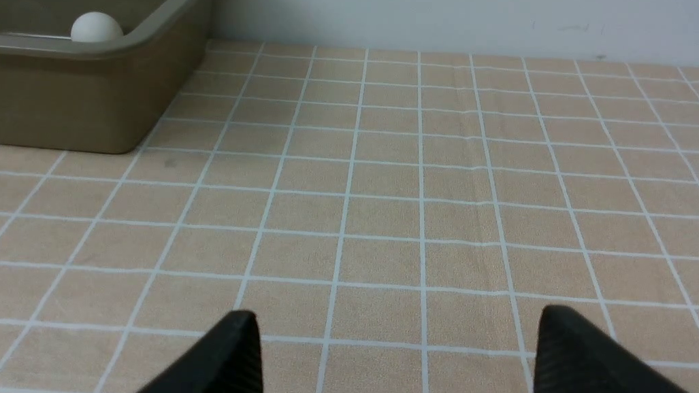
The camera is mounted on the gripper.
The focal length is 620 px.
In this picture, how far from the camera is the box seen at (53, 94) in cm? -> About 38.4 cm.
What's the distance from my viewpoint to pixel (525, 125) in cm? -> The camera is 47.2 cm from pixel (525, 125).
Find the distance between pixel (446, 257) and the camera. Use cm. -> Looks like 35.2 cm.
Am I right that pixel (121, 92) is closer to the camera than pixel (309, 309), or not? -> No
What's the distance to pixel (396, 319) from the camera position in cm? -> Somewhere near 31.5 cm.
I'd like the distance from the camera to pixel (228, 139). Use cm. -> It's 44.6 cm away.
